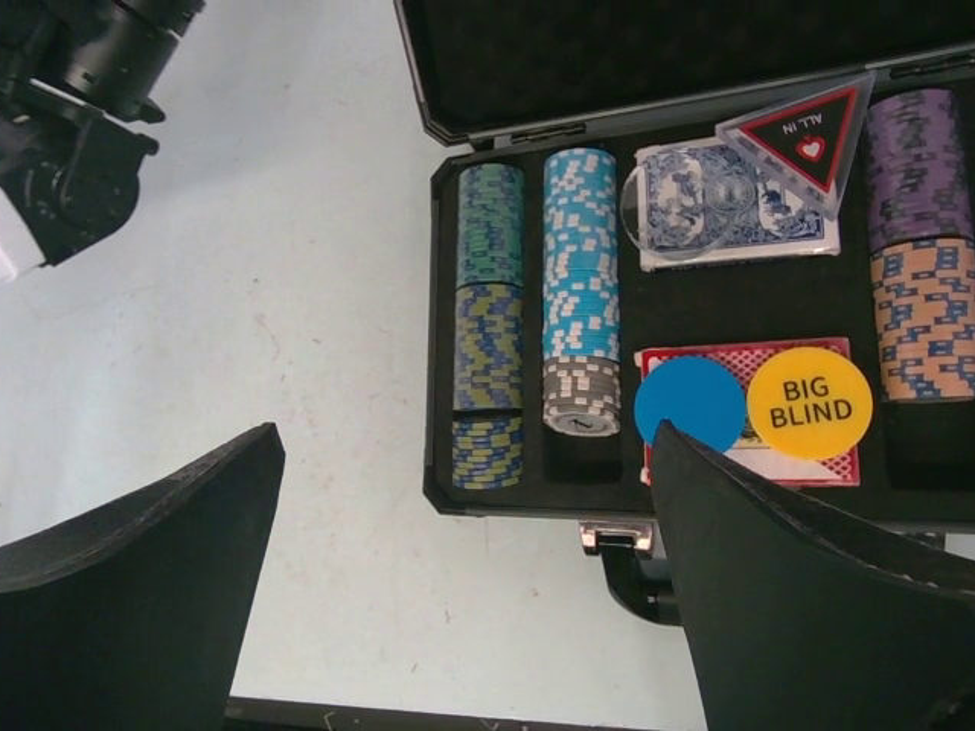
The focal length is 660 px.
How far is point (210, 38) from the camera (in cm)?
55.9
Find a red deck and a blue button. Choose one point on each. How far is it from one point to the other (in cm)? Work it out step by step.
Red deck: at (794, 465), depth ≈ 29.0 cm
Blue button: at (690, 399), depth ≈ 30.6 cm
Offset in the image plane ≈ 5.0 cm
Depth offset = 30.6 − 29.0 = 1.6 cm
Total distance = √(offset in the image plane² + depth offset²) = √(5.0² + 1.6²) = 5.2 cm
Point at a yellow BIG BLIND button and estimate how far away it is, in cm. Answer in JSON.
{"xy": [811, 402], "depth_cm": 28.6}
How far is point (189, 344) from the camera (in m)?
0.515
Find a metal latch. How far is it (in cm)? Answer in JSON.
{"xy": [619, 536], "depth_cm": 33.0}
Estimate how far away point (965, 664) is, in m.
0.055
